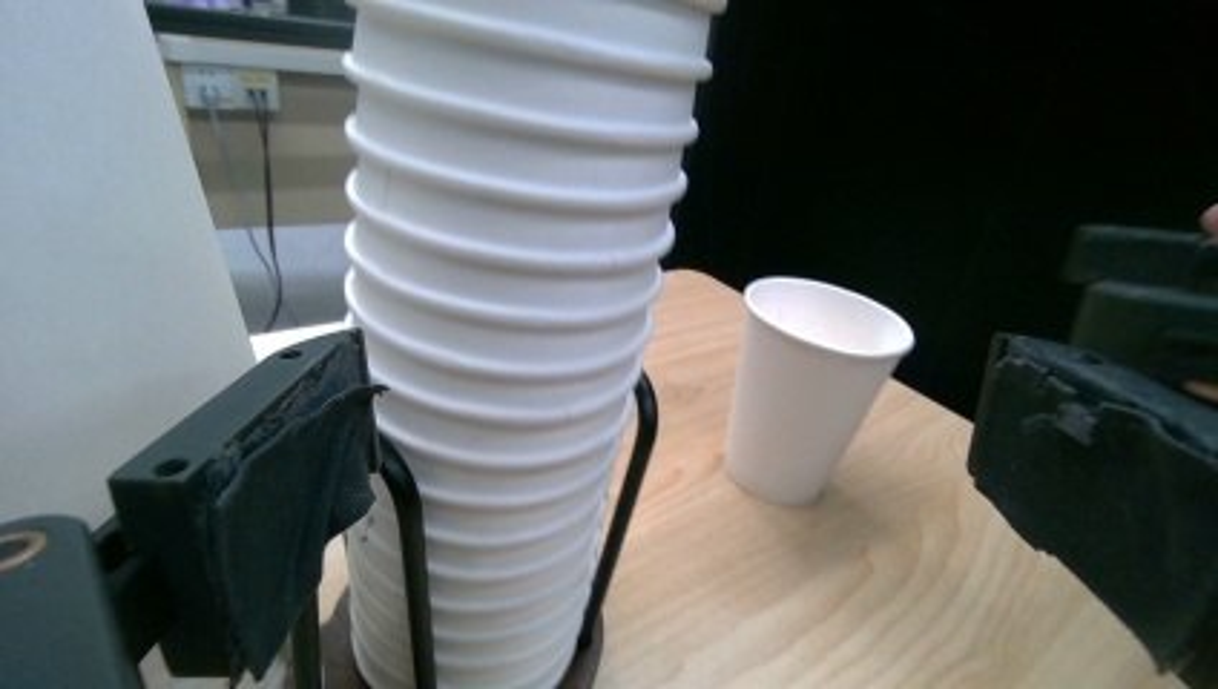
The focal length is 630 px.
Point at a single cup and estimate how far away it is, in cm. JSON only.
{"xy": [805, 388], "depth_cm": 31.3}
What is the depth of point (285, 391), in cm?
7.5
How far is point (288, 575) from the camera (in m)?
0.073
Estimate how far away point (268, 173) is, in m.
1.402
